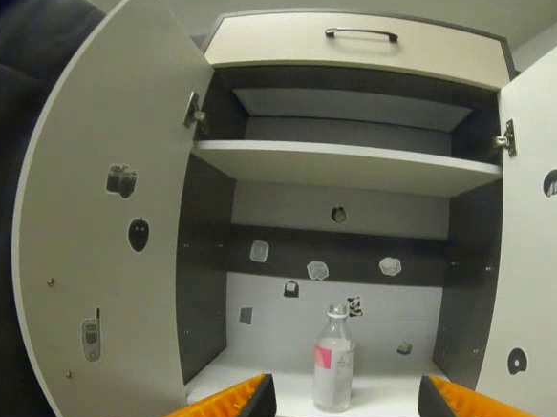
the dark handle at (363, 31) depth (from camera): 39.0 cm
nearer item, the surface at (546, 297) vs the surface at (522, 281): the surface at (546, 297)
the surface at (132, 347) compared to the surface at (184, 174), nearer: the surface at (132, 347)
